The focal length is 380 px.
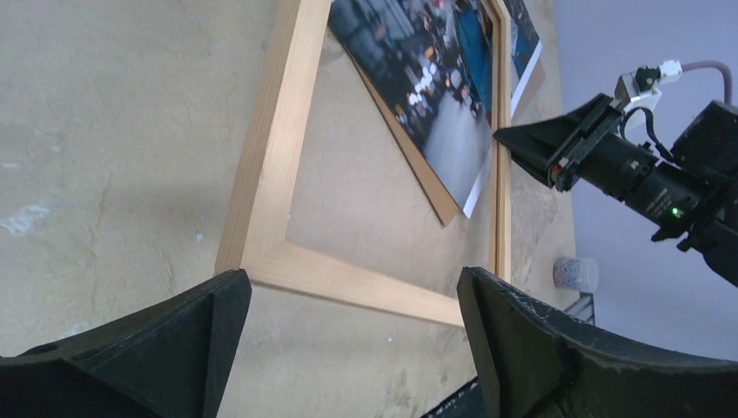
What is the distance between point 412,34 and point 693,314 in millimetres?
674

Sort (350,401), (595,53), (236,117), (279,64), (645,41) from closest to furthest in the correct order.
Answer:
(279,64)
(236,117)
(350,401)
(645,41)
(595,53)

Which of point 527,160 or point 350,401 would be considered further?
point 527,160

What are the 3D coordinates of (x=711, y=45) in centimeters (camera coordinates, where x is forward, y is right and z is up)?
(59.2, 53.8, 26.6)

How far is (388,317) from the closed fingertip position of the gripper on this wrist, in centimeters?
24.1

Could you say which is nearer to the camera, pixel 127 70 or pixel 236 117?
pixel 127 70

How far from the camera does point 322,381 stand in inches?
12.49

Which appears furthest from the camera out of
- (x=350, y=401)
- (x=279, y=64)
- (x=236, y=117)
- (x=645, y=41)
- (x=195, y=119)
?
(x=645, y=41)

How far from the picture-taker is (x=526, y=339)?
0.294 ft

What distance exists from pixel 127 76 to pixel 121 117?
1.05 inches

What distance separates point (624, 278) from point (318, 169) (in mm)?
680

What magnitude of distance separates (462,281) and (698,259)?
0.703 metres

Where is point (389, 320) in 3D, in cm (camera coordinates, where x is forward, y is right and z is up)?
(37.4, 1.5, -10.7)

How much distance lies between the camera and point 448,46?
1.506 ft

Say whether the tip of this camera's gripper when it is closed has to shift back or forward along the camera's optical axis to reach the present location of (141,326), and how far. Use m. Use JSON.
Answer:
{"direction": "back", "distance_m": 0.063}

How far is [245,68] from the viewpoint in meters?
0.282

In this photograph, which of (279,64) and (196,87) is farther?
(196,87)

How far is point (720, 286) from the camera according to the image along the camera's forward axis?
61.2 cm

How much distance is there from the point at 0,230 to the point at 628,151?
1.609 ft

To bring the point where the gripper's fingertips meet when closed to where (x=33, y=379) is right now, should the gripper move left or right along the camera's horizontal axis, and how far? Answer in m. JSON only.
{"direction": "left", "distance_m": 0.042}

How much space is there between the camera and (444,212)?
0.437 metres

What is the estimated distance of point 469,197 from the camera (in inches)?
18.73

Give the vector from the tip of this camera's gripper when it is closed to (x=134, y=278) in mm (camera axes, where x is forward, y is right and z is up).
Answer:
(79, -139, -15)

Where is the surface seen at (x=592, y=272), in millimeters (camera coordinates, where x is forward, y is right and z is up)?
(631, 370, -101)

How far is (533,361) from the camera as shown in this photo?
85mm

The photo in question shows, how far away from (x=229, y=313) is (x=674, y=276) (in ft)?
2.591

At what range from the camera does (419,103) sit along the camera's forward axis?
0.413 meters
